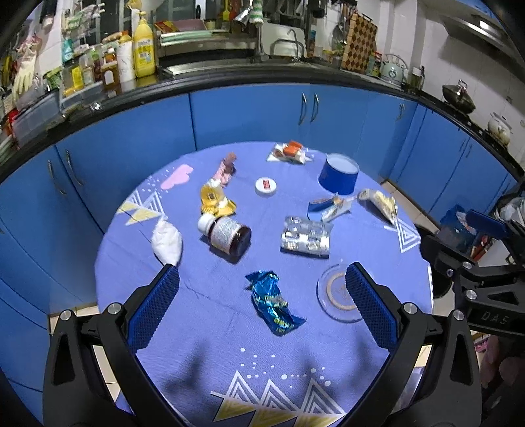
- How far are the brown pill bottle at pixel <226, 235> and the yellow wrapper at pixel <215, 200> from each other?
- 9.8 cm
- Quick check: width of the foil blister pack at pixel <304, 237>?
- 5.0 cm
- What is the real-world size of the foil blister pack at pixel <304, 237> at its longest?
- 7.5 cm
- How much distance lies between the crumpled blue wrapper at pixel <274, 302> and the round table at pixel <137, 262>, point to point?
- 19.7 cm
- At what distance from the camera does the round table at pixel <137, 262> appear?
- 24.6 cm
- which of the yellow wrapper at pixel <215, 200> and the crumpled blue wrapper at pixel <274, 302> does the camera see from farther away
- The yellow wrapper
